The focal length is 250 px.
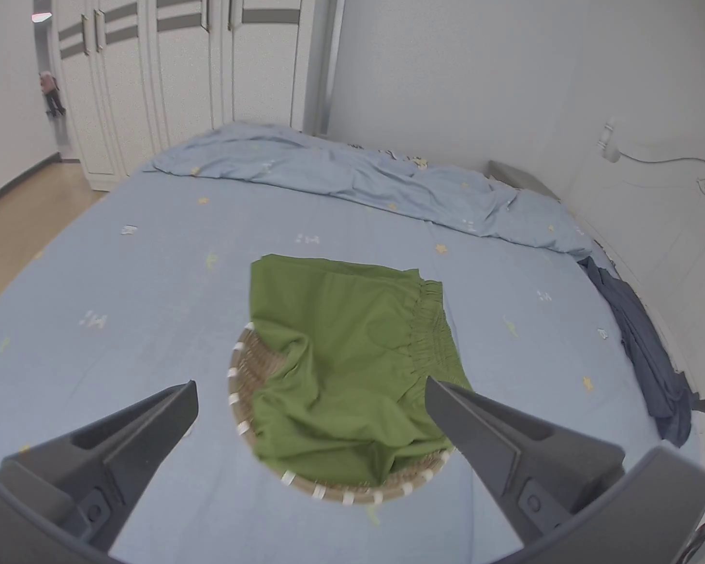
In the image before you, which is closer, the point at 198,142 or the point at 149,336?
the point at 149,336

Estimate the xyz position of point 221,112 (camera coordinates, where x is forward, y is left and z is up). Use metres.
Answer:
(0.921, 0.598, 0.801)

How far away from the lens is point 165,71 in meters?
0.724

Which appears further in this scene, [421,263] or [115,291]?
[421,263]

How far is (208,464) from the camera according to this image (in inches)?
8.55

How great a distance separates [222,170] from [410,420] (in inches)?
29.79

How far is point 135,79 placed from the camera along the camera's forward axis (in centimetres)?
71.3

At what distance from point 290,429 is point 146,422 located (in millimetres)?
170

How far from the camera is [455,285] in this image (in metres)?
0.527

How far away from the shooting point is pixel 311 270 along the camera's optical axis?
30.9 centimetres

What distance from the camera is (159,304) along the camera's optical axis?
33.2cm

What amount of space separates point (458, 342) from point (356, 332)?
0.217 meters

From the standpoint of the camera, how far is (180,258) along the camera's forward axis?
16.01 inches

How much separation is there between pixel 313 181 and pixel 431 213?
0.347 metres

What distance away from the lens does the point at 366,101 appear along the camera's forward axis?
52.08 inches

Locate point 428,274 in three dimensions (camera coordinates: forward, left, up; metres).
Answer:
(0.531, -0.162, 0.016)

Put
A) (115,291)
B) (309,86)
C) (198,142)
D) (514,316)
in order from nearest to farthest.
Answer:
(115,291) → (514,316) → (198,142) → (309,86)

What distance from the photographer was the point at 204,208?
1.727 ft

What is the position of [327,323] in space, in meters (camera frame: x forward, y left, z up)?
(0.310, 0.030, -0.052)

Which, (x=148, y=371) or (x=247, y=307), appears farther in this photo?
(x=247, y=307)

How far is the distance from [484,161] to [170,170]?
1845 mm

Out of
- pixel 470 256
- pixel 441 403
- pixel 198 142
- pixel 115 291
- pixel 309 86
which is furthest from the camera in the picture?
pixel 309 86

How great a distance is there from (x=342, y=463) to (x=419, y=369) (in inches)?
5.37
